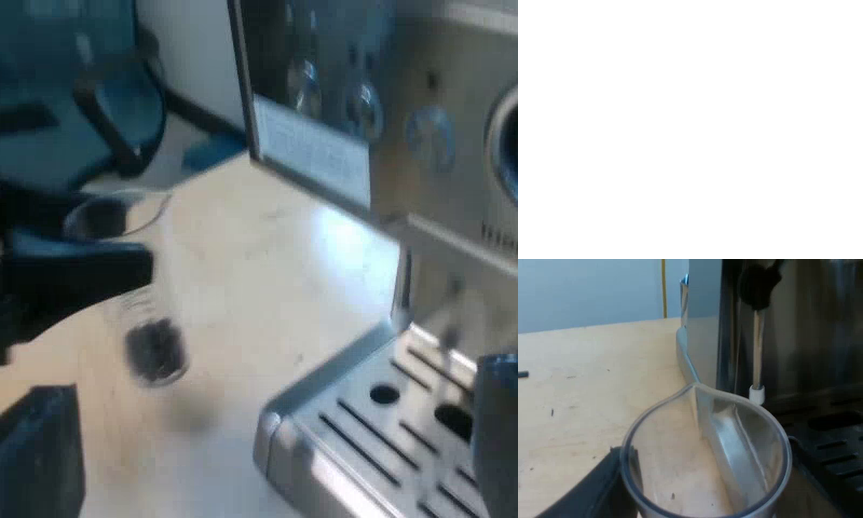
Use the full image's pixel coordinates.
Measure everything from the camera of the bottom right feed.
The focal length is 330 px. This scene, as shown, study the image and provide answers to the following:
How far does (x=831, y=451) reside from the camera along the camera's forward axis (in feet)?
0.908

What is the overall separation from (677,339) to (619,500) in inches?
13.91

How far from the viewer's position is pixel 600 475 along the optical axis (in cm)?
9.4

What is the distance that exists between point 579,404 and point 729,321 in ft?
0.762

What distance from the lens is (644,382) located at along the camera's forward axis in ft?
1.436

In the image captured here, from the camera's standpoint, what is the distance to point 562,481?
320 millimetres

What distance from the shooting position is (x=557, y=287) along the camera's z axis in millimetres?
910

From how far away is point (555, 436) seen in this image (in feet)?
1.198

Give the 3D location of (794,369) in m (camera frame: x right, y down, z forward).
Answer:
(0.093, -0.025, 0.305)

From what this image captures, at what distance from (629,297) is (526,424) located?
67.0cm

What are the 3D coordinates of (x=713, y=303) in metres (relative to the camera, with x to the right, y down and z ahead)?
(0.015, -0.077, 0.271)

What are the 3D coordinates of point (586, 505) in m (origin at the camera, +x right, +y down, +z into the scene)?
(-0.026, 0.026, 0.079)

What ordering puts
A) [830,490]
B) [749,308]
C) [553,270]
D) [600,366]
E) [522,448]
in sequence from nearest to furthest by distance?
[830,490], [749,308], [522,448], [600,366], [553,270]

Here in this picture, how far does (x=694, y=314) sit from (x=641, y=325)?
23.8 centimetres

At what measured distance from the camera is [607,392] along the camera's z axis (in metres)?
0.423

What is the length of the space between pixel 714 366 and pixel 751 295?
79 millimetres

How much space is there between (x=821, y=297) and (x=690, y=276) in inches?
5.33

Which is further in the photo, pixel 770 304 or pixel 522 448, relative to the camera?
pixel 522 448

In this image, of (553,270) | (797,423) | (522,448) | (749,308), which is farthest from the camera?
(553,270)

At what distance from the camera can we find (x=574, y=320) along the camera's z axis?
0.968 m

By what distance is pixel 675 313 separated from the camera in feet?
3.369

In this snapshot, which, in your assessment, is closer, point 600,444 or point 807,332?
point 807,332

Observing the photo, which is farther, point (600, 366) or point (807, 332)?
point (600, 366)
